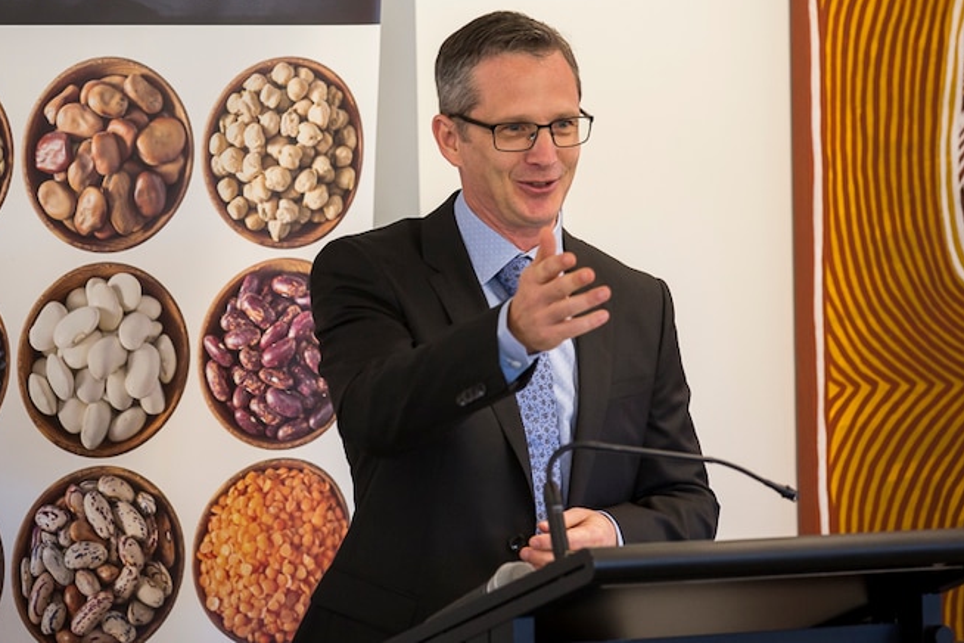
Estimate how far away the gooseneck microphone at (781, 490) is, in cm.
463.1
